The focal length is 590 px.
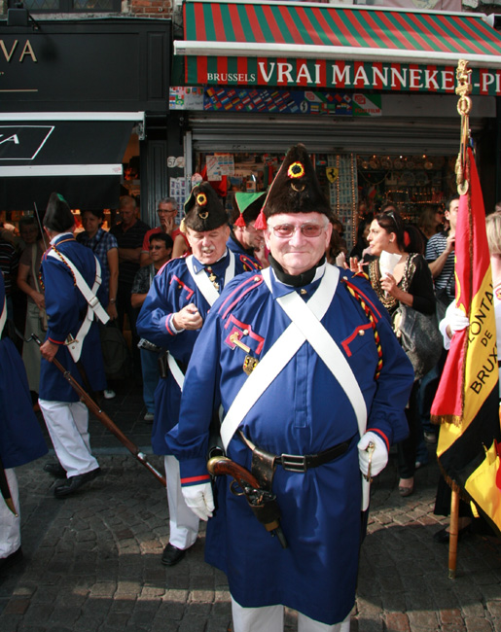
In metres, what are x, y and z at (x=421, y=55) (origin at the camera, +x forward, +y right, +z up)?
(6.43, 1.86, 2.83)

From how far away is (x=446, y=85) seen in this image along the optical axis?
21.9 feet

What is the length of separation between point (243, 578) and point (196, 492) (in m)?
0.37

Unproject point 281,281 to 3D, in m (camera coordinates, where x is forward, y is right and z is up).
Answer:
(2.26, 0.12, 0.13)

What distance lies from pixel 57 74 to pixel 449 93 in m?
5.04

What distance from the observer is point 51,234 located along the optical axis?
15.4 ft

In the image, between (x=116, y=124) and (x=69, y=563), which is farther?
(x=116, y=124)

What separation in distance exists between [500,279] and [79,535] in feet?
10.2

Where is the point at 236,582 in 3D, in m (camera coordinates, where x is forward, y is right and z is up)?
(2.34, -0.05, -1.06)

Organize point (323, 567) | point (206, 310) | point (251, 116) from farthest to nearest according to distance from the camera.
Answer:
point (251, 116), point (206, 310), point (323, 567)

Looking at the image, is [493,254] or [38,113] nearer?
[493,254]

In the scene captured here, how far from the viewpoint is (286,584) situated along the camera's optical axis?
2.31 meters

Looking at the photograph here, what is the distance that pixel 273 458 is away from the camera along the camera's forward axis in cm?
221

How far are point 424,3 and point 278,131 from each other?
2.78 meters

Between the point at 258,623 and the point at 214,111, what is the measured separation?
6.43 meters

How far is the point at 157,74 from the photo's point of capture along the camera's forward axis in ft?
24.1

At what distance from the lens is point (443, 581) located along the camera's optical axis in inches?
132

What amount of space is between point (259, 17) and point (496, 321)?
5.31 meters

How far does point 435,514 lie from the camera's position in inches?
155

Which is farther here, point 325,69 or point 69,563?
point 325,69

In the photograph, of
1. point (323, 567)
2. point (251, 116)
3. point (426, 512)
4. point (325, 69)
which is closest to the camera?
point (323, 567)

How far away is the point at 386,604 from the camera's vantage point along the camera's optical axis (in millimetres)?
3176

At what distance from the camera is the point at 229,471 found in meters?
2.26
